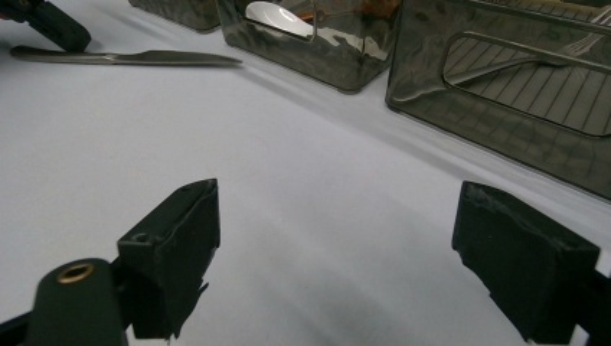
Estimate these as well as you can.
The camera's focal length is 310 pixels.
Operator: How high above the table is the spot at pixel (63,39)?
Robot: 1.6 centimeters
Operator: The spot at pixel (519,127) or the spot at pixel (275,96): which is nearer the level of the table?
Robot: the spot at pixel (275,96)
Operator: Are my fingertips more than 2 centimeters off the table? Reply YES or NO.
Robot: YES
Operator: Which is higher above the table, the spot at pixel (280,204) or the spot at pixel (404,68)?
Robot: the spot at pixel (404,68)
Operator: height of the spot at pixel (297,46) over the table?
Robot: 2.4 centimeters
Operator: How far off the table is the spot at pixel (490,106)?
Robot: 2.7 centimeters
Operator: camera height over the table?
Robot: 13.4 centimeters
